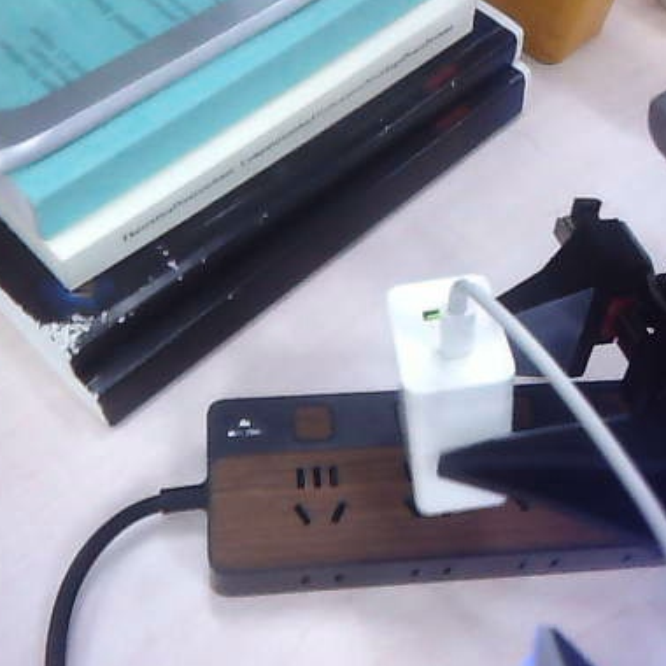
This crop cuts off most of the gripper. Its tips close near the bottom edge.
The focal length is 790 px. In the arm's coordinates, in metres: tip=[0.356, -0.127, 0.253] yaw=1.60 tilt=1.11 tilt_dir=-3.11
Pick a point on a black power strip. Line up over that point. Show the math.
Black power strip: pixel (328, 500)
Going straight down, the gripper lands: below the picture
Error right in the picture ~ 0.010 m
Error up in the picture ~ 0.092 m
Picture right, in the arm's axes = (cos(yaw), sin(yaw)) = (cos(1.60), sin(1.60)) = (-0.029, 1.000)
Picture up, in the arm's axes = (-sin(yaw), cos(yaw)) = (-1.000, -0.029)
Move = error right * picture right + error up * picture up = 0.010 * (-0.029, 1.000) + 0.092 * (-1.000, -0.029) = (-0.092, 0.007) m
Goal = tip + move = (0.356, -0.127) + (-0.092, 0.007) = (0.264, -0.120) m
Length of the move = sqrt((-0.092)**2 + 0.007**2) = 0.092 m
Lined up before the move (within 0.02 m)? 0.092 >= 0.02, so no
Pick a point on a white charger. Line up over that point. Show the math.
White charger: pixel (454, 391)
Going straight down, the gripper lands: below the picture
Error right in the picture ~ 0.046 m
Error up in the picture ~ 0.089 m
Picture right, in the arm's axes = (cos(yaw), sin(yaw)) = (cos(1.60), sin(1.60)) = (-0.029, 1.000)
Picture up, in the arm's axes = (-sin(yaw), cos(yaw)) = (-1.000, -0.029)
Move = error right * picture right + error up * picture up = 0.046 * (-0.029, 1.000) + 0.089 * (-1.000, -0.029) = (-0.090, 0.043) m
Goal = tip + move = (0.356, -0.127) + (-0.090, 0.043) = (0.266, -0.084) m
Length of the move = sqrt((-0.090)**2 + 0.043**2) = 0.100 m
Lined up before the move (within 0.02 m)? 0.100 >= 0.02, so no
